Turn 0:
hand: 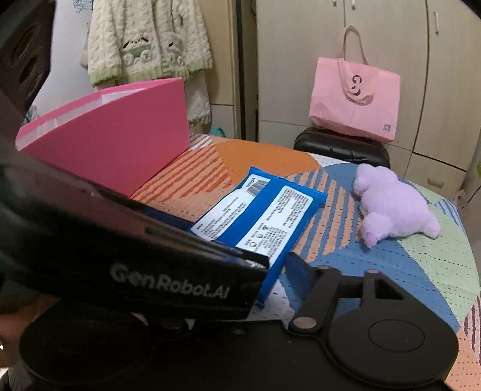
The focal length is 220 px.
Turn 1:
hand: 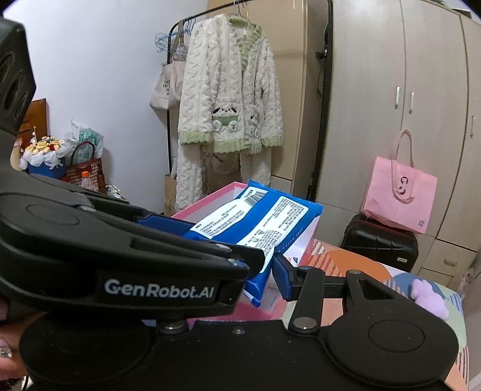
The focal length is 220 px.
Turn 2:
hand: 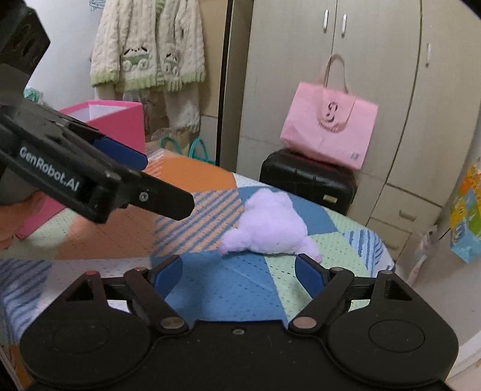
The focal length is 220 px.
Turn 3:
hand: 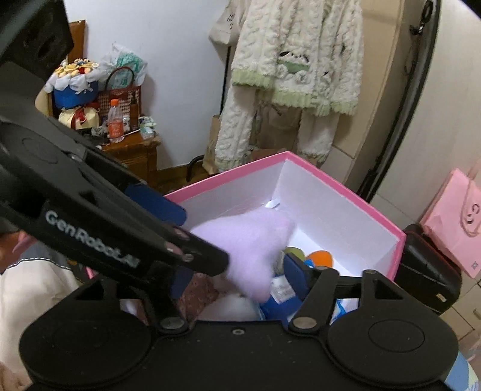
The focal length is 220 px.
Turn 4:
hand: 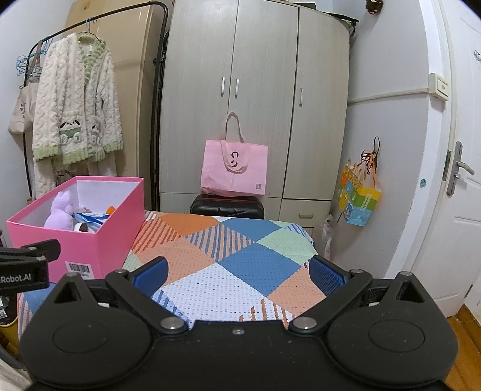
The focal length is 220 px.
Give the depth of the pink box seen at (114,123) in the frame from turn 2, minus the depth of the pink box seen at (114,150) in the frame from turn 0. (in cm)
10.2 cm

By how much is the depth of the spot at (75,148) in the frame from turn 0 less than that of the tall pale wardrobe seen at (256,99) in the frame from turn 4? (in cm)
93.4 cm

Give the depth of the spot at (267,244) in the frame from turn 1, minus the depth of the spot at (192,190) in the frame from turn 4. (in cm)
-108.1 cm

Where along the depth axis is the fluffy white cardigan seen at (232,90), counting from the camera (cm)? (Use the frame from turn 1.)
85.2 cm

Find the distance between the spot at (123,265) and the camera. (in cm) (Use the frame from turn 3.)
6.8 cm

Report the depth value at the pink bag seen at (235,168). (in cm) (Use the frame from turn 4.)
109.0 cm

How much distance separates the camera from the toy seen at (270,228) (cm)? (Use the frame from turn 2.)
22.9 cm

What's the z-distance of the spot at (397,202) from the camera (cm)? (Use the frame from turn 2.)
82.5 cm

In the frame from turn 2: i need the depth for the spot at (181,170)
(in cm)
38.1 cm

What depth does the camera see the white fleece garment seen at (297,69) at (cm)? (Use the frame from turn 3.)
61.8 cm

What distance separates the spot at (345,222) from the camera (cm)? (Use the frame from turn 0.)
19.4 cm

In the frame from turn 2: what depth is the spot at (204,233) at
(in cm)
25.9 cm

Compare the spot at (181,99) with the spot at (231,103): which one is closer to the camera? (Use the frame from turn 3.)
the spot at (231,103)

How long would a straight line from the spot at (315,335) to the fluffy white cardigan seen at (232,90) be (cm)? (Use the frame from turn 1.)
96.1 cm

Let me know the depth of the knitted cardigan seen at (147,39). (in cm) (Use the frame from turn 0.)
63.1 cm

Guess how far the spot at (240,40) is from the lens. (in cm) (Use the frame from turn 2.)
95.0 cm

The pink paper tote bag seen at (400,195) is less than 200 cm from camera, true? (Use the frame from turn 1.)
yes

